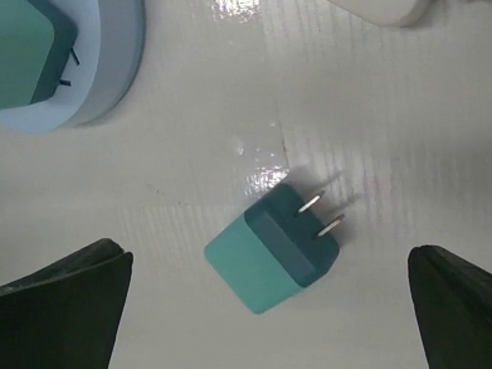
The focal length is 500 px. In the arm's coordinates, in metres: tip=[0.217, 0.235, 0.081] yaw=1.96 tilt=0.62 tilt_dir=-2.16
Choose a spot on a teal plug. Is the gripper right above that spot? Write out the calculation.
Teal plug: pixel (277, 248)
Where the gripper would land: (332, 182)
Offset right in the picture ≈ -0.014 m
Offset up in the picture ≈ -0.020 m
Picture right, in the arm's axes = (cos(yaw), sin(yaw)) = (cos(1.96), sin(1.96)) = (-0.379, 0.925)
Picture up, in the arm's axes = (-sin(yaw), cos(yaw)) = (-0.925, -0.379)
Move = offset right × picture right + offset up × picture up = -0.014 × (-0.379, 0.925) + (-0.020) × (-0.925, -0.379) = (0.024, -0.005) m
Target = tip + move = (0.217, 0.235) + (0.024, -0.005) = (0.241, 0.230) m
Distance to move = √(0.024² + (-0.005)²) = 0.025 m
Lined up (within 0.02 m)? 0.025 ≥ 0.02, so no
